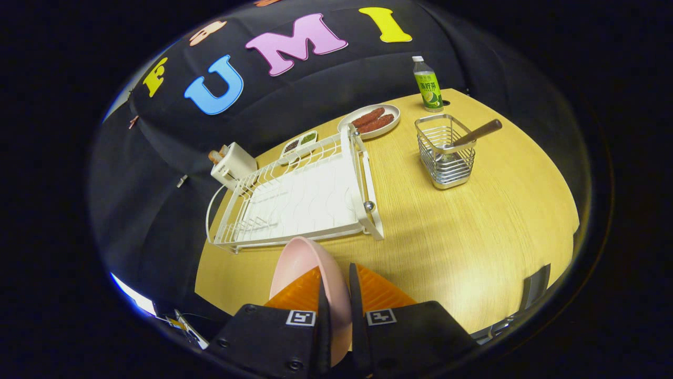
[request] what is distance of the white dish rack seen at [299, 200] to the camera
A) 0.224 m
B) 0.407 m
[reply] B)
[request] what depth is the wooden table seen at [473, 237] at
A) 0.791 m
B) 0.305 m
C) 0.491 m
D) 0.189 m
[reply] D)
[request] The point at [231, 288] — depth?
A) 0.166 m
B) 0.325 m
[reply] B)
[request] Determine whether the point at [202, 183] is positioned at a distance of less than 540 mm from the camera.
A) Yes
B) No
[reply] B)
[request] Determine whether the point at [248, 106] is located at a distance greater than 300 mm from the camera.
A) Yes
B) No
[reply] A)
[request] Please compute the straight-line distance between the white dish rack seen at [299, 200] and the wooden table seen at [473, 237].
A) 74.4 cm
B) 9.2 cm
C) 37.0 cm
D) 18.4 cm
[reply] C)
